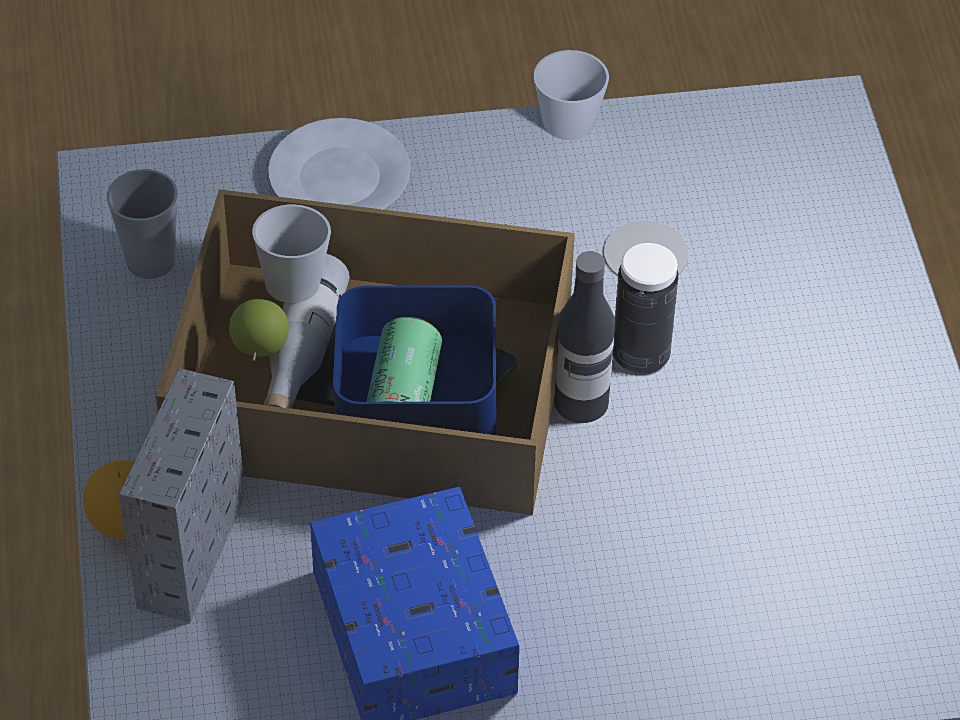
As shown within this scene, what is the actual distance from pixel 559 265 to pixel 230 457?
18.03 inches

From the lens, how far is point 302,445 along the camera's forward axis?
2770 mm

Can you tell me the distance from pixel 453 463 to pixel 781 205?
58.7cm

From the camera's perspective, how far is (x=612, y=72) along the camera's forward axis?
177.19 inches

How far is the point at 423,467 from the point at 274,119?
1.755 metres

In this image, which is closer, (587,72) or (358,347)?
(358,347)

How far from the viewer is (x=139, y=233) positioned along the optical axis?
9.629 ft

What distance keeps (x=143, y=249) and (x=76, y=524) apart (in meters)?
1.014

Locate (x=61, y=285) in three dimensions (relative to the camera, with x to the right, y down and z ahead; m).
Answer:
(-0.664, -0.118, 4.179)

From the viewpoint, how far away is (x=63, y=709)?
367.7cm

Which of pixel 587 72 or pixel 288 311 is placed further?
pixel 587 72

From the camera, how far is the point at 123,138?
4.388 m

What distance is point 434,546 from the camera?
8.741 feet

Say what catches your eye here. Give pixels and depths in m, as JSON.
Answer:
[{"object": "bin", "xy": [457, 360], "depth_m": 2.890}, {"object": "jar", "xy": [645, 307], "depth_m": 2.834}]

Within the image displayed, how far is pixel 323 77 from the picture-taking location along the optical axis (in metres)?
4.485

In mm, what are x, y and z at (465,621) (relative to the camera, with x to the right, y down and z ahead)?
(-14, 259, 2606)

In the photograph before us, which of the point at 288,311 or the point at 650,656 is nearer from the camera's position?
the point at 650,656

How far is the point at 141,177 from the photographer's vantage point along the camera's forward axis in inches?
116.92
